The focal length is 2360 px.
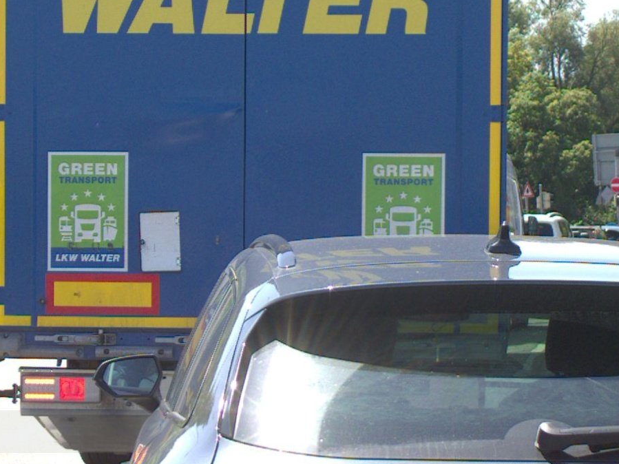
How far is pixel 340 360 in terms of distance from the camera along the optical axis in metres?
4.69

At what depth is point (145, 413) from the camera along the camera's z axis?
7.13m

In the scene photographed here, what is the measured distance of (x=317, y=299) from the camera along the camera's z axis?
15.9ft

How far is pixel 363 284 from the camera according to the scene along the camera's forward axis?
507cm

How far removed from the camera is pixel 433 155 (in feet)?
37.6

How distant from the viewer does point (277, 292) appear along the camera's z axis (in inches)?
197

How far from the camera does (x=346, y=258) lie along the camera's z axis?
19.1ft

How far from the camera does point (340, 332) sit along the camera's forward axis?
4666 millimetres

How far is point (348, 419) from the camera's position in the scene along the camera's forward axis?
440 cm
